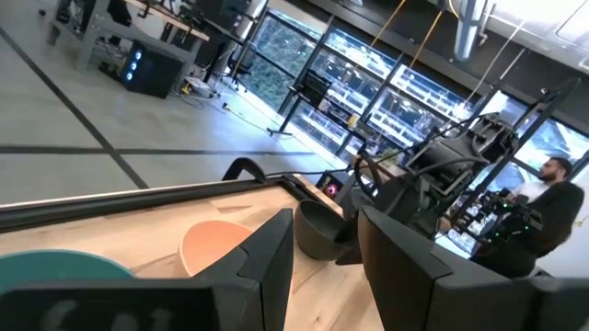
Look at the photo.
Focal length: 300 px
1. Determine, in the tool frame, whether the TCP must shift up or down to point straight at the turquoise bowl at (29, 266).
down
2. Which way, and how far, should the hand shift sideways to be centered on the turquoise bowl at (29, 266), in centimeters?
left 22.7
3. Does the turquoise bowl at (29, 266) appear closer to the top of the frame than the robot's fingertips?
no
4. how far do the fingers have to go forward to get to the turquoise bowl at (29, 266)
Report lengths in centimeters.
10.0
